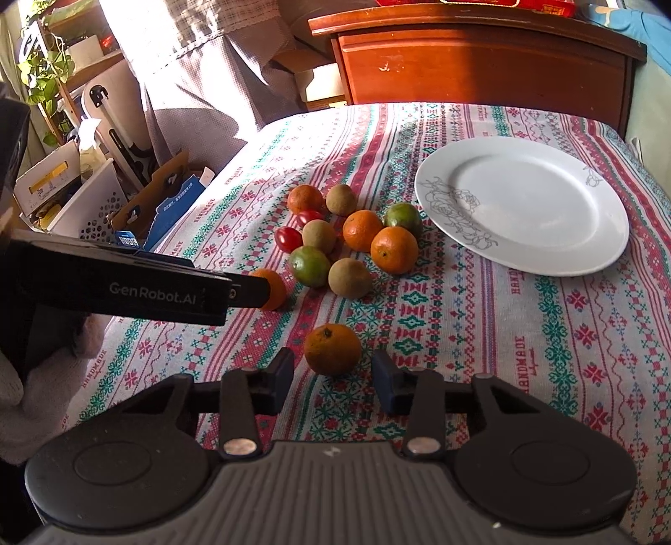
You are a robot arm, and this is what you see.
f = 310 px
Query: Under 100 centimetres from the camera, the point at (x=220, y=89)?
Result: yes
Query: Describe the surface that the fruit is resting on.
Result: A table with a patterned cloth
Query: The point at (x=174, y=329) further away than the point at (x=484, y=173)?
Result: no
Query: Check: the white basket located at (x=87, y=201) nearer than 30 centimetres to camera?
Result: no
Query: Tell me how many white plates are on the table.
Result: There is one white plate.
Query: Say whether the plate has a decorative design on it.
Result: Yes, it does.
Query: Quick one: depth of the lone orange located at (x=331, y=349)?
Result: 16 centimetres
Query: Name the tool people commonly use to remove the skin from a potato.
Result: A peeler
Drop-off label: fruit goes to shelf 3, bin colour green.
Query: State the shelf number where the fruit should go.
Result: Shelf 3
